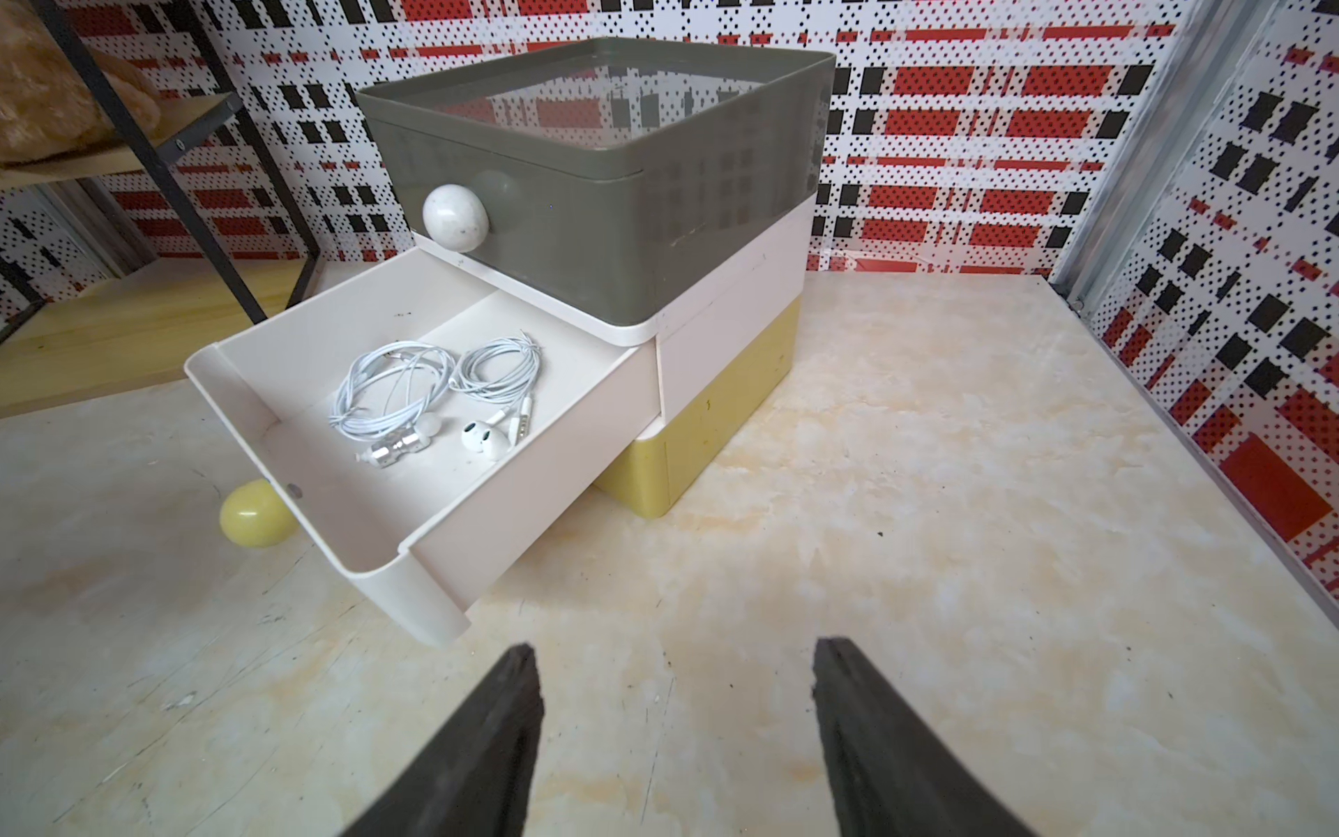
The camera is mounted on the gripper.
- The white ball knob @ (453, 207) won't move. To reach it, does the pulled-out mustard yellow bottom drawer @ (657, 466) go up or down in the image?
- Up.
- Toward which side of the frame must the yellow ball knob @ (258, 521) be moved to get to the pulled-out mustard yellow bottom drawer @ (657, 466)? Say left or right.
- Right.
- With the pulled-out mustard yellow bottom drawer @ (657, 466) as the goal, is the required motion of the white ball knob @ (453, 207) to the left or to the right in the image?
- Right.
